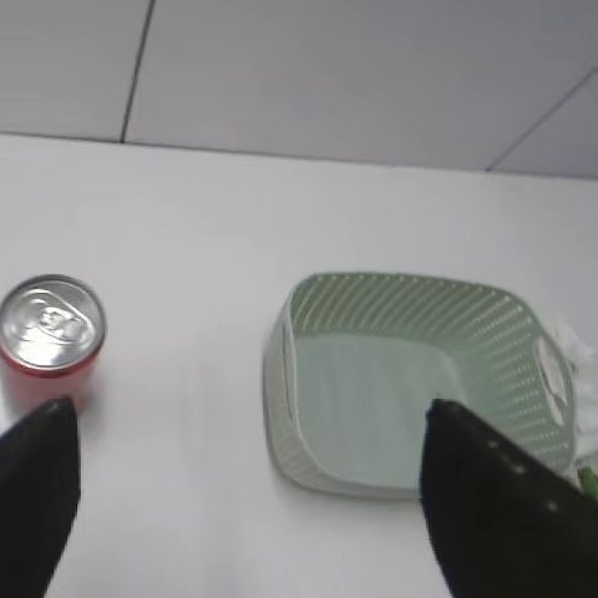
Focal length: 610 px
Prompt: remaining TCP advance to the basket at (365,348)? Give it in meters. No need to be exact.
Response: 0.39

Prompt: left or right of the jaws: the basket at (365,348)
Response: right

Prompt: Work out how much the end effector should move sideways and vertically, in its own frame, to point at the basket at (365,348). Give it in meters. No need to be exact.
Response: 0.11 to the right, then 0.17 down

